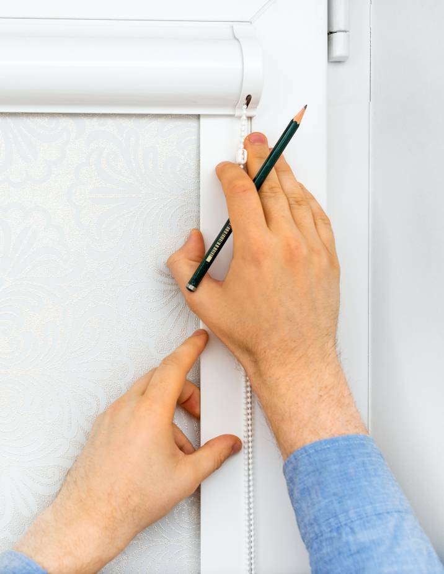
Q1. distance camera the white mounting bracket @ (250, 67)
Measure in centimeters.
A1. 59.6 centimeters

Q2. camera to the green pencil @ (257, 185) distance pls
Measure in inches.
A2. 23.7 inches

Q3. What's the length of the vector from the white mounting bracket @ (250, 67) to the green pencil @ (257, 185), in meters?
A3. 0.089 meters

